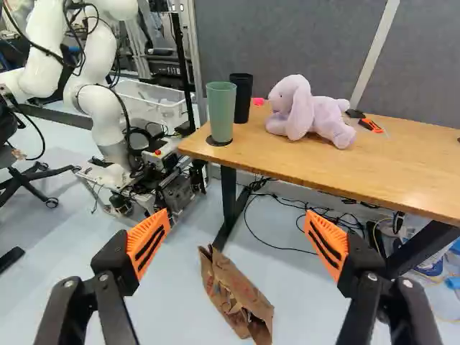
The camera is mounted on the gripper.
**Is the green cup wider than 0.053 m in width?
[1] Yes [2] No**
[1] Yes

**From the viewpoint of the camera, is the pale pink plush toy to the right or left of the green cup?
[1] left [2] right**
[2] right

